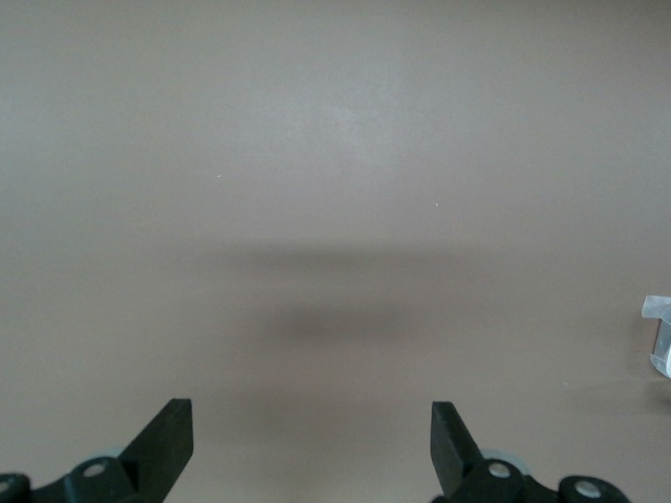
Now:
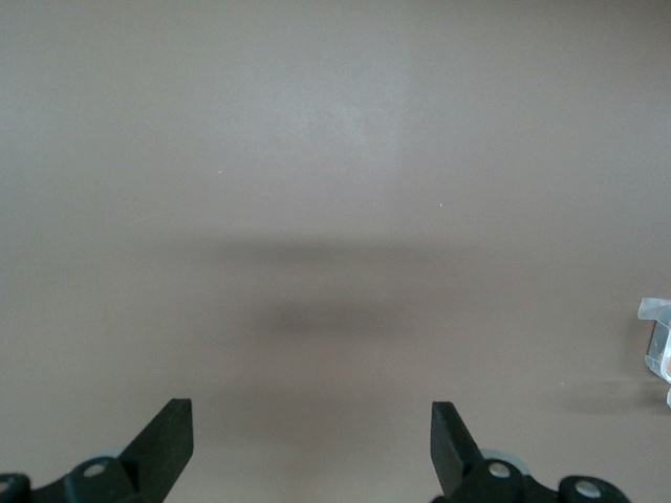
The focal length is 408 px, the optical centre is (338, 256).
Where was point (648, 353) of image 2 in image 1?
[654, 352]
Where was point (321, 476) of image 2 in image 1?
[323, 477]
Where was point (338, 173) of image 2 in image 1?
[334, 175]
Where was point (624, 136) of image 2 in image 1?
[622, 133]
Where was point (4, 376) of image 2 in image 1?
[14, 378]
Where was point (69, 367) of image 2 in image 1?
[76, 368]
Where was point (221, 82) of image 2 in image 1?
[218, 88]
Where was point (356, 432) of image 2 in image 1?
[358, 433]
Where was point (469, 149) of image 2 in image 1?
[464, 149]
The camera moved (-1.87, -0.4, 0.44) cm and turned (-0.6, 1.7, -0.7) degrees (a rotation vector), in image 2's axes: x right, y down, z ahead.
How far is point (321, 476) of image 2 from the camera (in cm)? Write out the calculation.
Match in image 1: (323, 477)
Lens distortion: small
Corrected for the turn = (323, 477) rotated by (0.6, -1.7, 0.7) degrees = (308, 472)
Disparity in x = 308 - 321 = -13 px
Pixels from centre = 308 - 338 = -30 px
Depth = (focal length · move right - pixels from centre · move ahead) / disparity = (408 · (-1.87) - (-30) · 0.44) / (-13) = (-762.96 - (-13.2)) / (-13) = -749.76 / (-13) = 57.7 cm
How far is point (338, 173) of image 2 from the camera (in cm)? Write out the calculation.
Match in image 1: (334, 175)
Lens distortion: small
Corrected for the turn = (334, 175) rotated by (0.6, -1.7, 0.7) degrees = (323, 170)
Disparity in x = 323 - 338 = -15 px
Pixels from centre = 323 - 338 = -15 px
Depth = (focal length · move right - pixels from centre · move ahead) / disparity = (408 · (-1.87) - (-15) · 0.44) / (-15) = (-762.96 - (-6.6)) / (-15) = -756.36 / (-15) = 50.4 cm
